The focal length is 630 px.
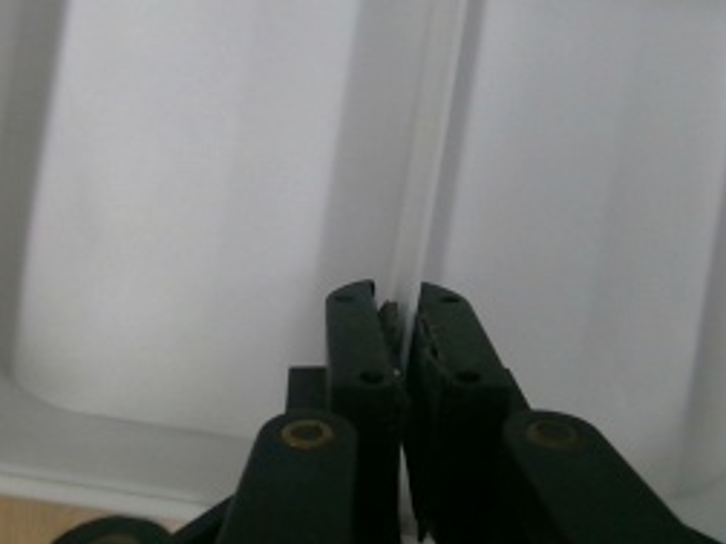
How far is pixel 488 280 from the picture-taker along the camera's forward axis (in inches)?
7.29

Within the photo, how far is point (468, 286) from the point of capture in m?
0.18

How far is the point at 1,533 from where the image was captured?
243 millimetres

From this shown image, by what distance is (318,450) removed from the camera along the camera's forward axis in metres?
0.07

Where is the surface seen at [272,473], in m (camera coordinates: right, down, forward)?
(-0.010, 0.021, 0.064)

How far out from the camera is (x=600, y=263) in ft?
0.61

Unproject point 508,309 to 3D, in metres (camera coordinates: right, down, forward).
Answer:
(0.042, 0.011, 0.184)

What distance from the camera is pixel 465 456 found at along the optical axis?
78 mm

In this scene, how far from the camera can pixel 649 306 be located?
0.19 metres

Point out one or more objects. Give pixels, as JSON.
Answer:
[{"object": "tray", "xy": [148, 171]}]

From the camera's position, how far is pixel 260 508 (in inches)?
2.32
